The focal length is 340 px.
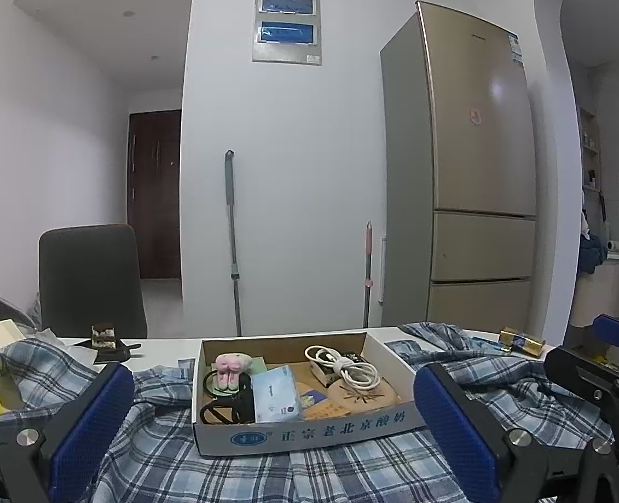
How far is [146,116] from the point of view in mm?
3636

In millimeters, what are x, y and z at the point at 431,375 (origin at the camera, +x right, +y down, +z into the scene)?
(38, 37, 93)

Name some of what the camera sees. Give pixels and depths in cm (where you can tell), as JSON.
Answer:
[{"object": "tissue pack", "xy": [276, 394], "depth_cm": 29.8}, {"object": "mop", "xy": [233, 238], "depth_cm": 145.6}, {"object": "fridge", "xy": [467, 172], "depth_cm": 108.0}, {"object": "white cable", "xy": [341, 369]}, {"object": "shallow cardboard box", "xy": [308, 432], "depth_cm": 27.0}, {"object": "pink plush toy", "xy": [233, 366], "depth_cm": 36.7}]

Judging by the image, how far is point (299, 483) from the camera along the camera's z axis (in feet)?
0.748

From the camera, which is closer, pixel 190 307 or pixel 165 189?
pixel 190 307

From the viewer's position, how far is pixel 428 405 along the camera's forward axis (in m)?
0.091

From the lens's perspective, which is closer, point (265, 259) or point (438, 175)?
point (438, 175)

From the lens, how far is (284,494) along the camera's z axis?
215 mm

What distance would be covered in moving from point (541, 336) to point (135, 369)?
1.727 metres

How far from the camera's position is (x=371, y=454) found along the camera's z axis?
0.890 ft

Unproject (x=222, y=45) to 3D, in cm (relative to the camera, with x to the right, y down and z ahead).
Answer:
(-38.4, -98.7, 134.2)

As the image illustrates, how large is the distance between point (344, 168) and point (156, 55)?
2.483 m

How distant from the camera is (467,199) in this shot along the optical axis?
1094 millimetres

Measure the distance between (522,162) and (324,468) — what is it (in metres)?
1.321

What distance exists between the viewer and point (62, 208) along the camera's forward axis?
7.235 ft

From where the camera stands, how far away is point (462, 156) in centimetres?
107.0

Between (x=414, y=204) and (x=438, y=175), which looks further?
(x=414, y=204)

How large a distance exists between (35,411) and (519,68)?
66.68 inches
